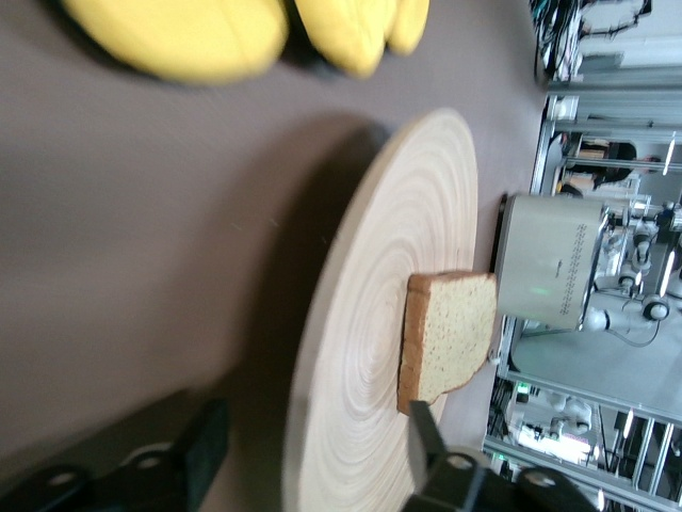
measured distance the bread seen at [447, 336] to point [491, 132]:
38.2 centimetres
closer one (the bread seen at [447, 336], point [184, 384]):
Point [184, 384]
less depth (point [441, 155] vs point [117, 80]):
Point [117, 80]
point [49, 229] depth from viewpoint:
10.1 centimetres
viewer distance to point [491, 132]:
59.1 centimetres
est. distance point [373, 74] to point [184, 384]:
19.1 centimetres
